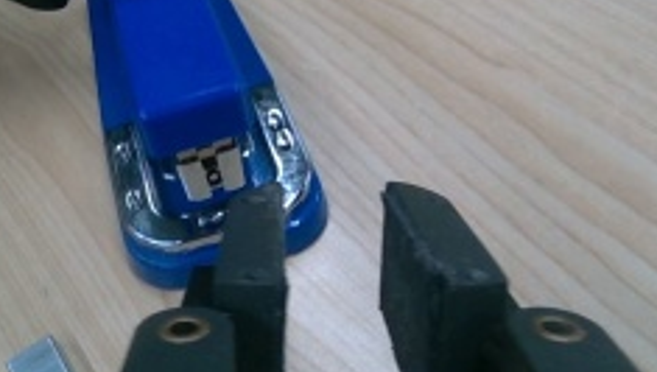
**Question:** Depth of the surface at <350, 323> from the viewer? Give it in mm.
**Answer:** roughly 159 millimeters

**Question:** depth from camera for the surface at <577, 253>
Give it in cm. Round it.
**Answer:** roughly 17 centimeters

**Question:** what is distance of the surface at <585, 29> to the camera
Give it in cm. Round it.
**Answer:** roughly 22 centimeters

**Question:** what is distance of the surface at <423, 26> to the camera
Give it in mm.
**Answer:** roughly 223 millimeters

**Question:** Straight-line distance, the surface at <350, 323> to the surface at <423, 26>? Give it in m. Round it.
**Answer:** roughly 0.12 meters

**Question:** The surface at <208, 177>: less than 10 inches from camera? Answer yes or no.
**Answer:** yes

